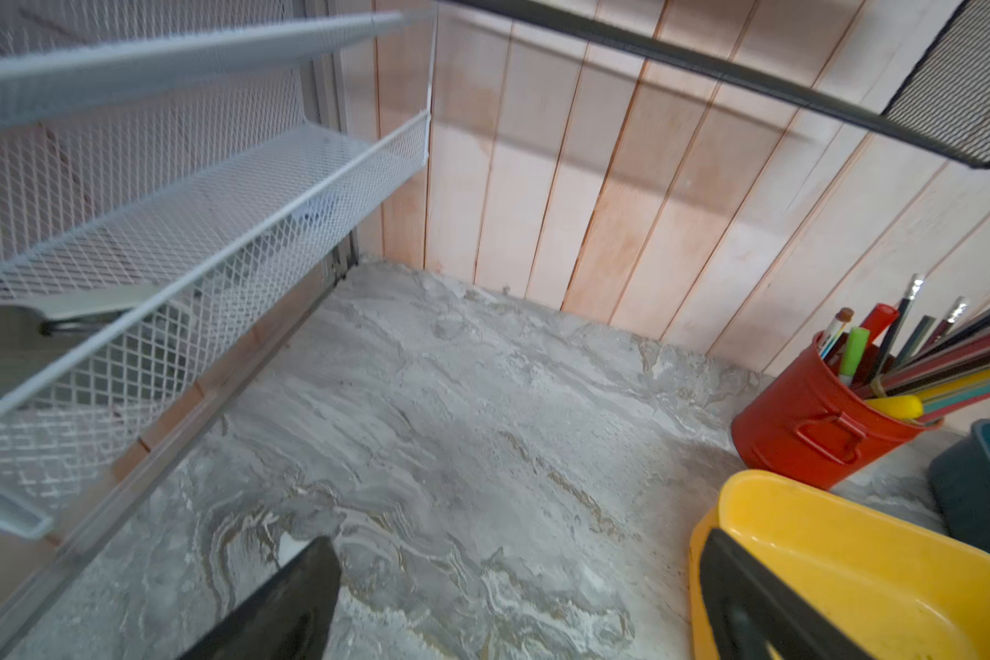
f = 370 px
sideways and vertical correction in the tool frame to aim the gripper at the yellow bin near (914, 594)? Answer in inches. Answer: 12.0 in to the right, 8.0 in down
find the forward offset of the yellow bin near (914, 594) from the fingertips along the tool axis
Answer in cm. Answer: Approximately 10.6 cm
